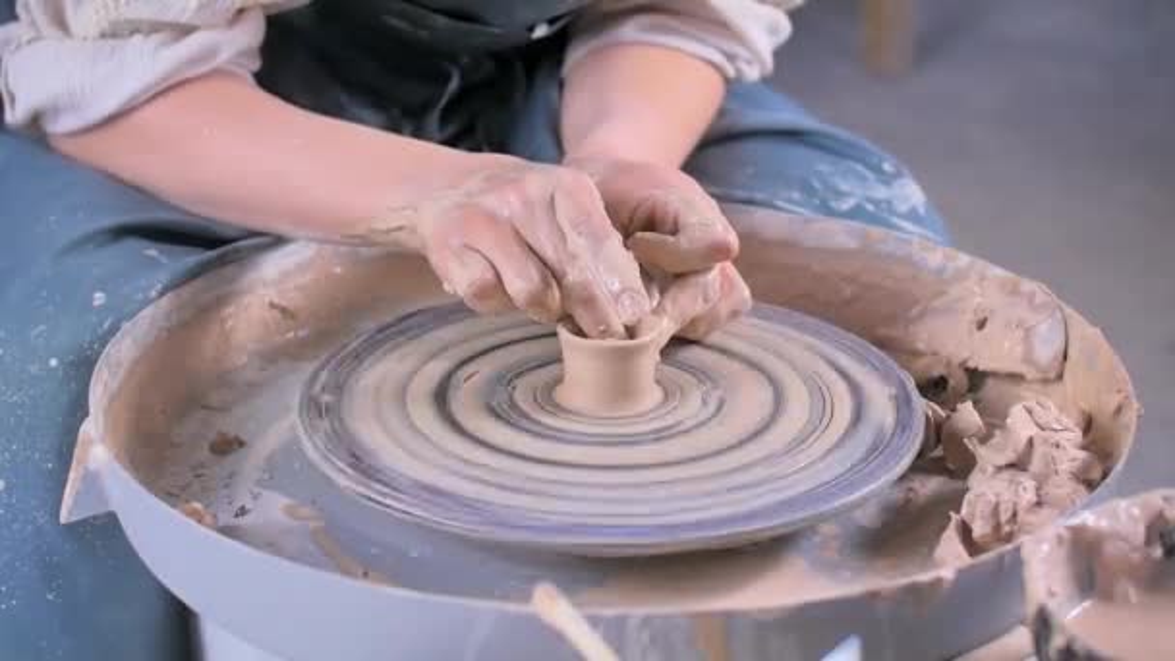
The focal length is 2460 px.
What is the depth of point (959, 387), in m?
1.358
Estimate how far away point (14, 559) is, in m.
1.255
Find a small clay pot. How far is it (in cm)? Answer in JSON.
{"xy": [609, 373], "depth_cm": 119.2}
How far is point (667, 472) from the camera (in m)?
1.160
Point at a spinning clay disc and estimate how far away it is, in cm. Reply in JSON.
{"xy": [613, 472], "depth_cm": 115.8}
